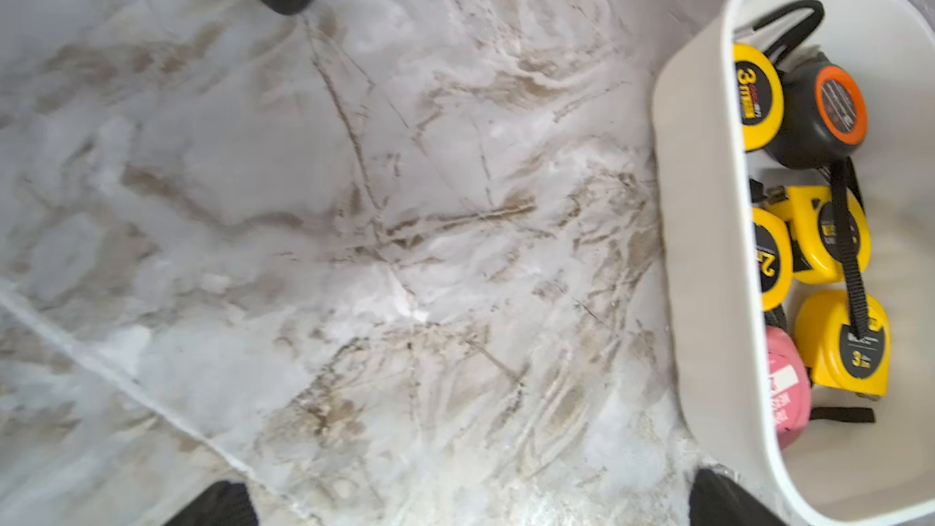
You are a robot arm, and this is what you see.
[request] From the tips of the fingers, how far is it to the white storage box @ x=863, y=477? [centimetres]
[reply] 25.3 cm
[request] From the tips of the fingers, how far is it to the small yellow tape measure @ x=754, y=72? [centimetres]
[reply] 24.7 cm
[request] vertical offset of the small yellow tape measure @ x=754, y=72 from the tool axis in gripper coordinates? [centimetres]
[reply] up 5.4 cm
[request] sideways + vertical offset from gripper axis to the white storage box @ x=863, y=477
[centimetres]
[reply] right 20.1 cm and down 11.9 cm
